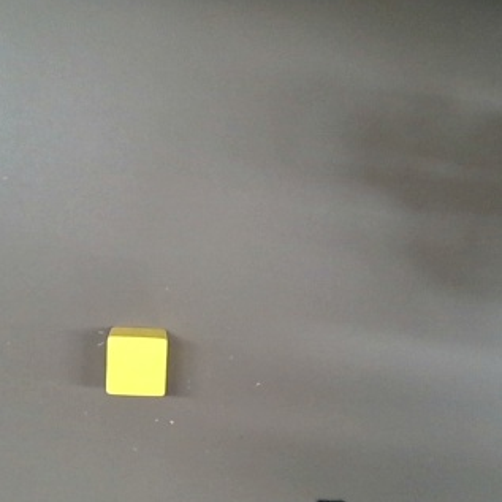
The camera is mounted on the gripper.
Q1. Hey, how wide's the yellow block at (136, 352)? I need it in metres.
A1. 0.050

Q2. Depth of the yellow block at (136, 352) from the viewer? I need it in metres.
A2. 0.507

